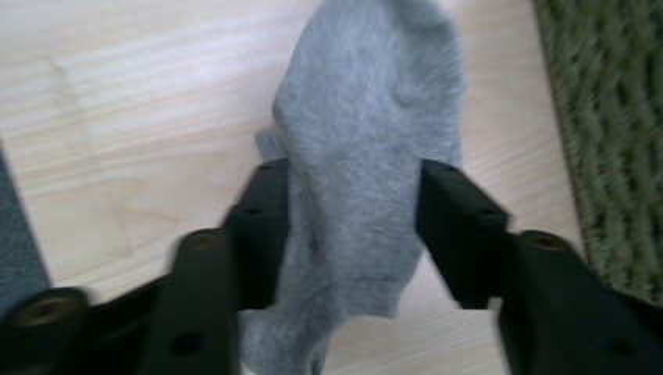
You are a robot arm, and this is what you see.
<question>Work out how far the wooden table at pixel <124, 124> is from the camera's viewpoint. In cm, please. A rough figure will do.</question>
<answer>15 centimeters.</answer>
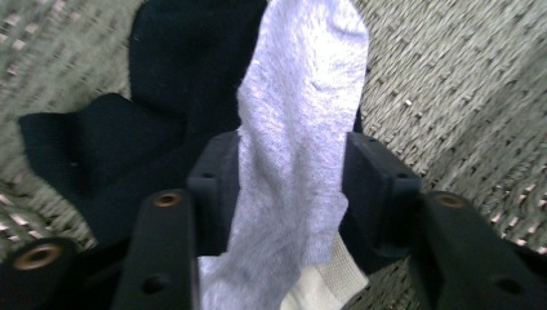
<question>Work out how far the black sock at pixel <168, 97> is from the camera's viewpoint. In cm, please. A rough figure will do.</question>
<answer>14 centimeters.</answer>
